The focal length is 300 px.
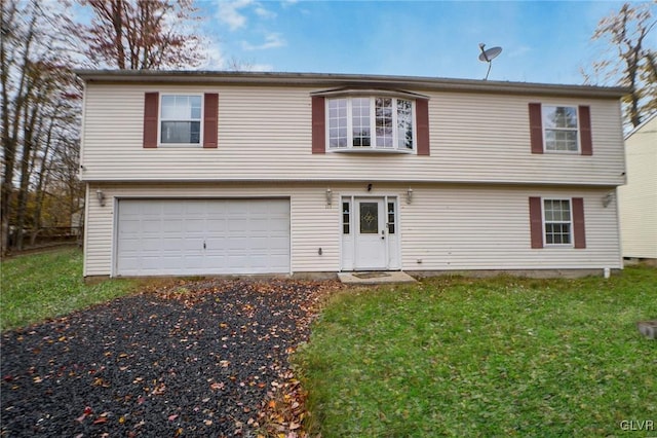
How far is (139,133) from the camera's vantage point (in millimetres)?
7684

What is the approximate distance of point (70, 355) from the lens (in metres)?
3.84

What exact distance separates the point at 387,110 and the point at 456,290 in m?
4.80

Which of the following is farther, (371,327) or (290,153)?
(290,153)

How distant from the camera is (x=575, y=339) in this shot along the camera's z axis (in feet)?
13.1

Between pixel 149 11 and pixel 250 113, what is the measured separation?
420 inches

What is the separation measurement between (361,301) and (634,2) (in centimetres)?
2006

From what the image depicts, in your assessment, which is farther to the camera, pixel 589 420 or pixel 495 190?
pixel 495 190

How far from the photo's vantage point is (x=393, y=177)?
802 centimetres

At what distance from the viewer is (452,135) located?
8305 mm

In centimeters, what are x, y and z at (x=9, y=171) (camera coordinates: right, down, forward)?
(-1259, -189, 1196)

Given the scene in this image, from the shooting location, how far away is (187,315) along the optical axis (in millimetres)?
5223

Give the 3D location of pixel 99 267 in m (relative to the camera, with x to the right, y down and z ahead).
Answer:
(-5.80, 1.23, 7.66)

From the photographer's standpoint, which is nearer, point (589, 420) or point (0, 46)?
point (589, 420)

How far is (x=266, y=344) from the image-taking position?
408cm

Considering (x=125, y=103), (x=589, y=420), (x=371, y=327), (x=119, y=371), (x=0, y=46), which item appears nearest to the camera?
(x=589, y=420)

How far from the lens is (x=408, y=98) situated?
8125 millimetres

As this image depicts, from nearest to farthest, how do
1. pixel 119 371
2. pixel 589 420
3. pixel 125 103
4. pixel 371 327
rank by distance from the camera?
pixel 589 420 < pixel 119 371 < pixel 371 327 < pixel 125 103

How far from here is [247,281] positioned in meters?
7.75

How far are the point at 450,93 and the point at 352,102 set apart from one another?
282 cm

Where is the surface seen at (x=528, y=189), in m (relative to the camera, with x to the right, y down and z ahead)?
(5.69, -0.83, 8.62)

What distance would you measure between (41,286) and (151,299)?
3792mm

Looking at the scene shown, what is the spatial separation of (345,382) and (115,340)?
336 cm
